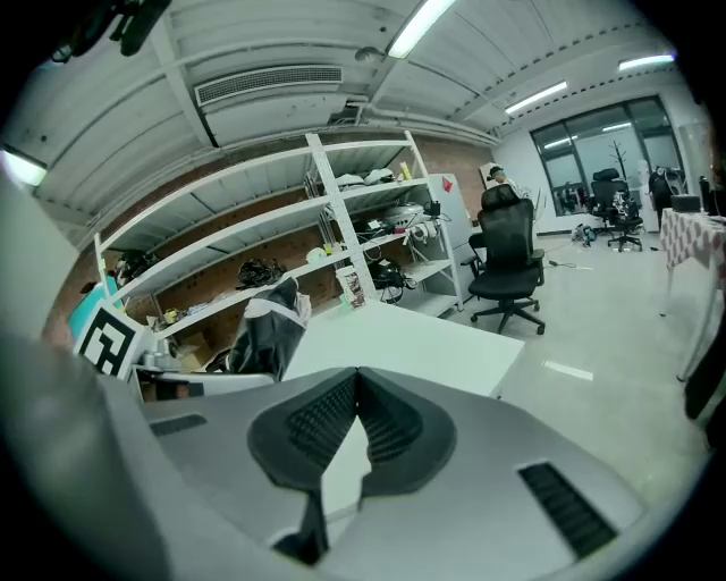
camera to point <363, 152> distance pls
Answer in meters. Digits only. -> 1.35
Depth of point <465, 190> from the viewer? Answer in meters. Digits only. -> 2.63
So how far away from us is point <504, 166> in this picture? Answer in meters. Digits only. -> 3.03
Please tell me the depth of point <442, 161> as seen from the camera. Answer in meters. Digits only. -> 2.41
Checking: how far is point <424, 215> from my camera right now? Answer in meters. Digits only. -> 1.44
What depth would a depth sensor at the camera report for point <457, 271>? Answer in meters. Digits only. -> 1.70
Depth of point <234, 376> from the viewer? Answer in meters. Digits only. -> 0.11
